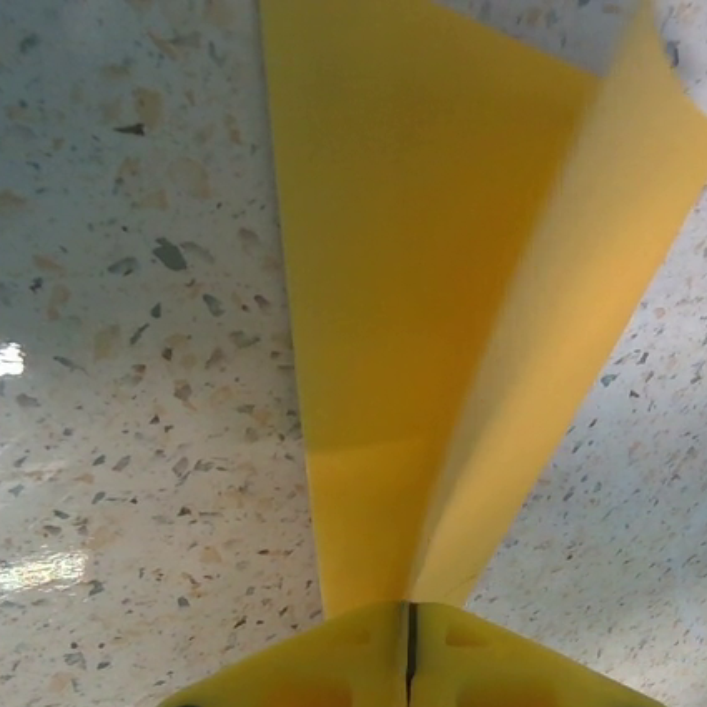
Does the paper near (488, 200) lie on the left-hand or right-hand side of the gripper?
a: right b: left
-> a: right
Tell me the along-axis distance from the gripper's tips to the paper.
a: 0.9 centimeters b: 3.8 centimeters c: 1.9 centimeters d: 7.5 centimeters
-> b: 3.8 centimeters
